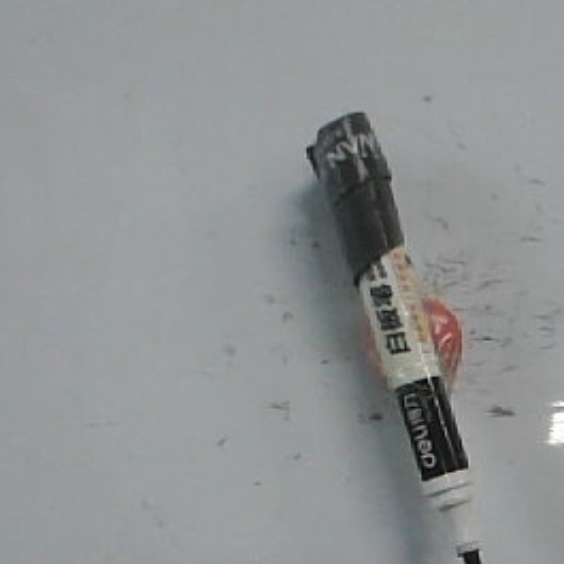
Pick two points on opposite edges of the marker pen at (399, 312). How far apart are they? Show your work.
Actual size: about 12.7 cm
Opposite edges: (334, 122), (478, 538)
Apparent size = sqrt((478 - 334)^2 + (538 - 122)^2) = 440 px
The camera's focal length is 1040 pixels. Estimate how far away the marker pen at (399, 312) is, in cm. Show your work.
Depth = focal length * actual size / apparent size = 1040 * 12.7 / 440 = 30.0 cm
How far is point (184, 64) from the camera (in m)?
0.330
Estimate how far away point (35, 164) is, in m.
0.331
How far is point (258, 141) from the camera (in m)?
0.329
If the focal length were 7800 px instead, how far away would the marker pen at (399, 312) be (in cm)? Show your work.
Depth = focal length * actual size / apparent size = 7800 * 12.7 / 440 = 225.1 cm
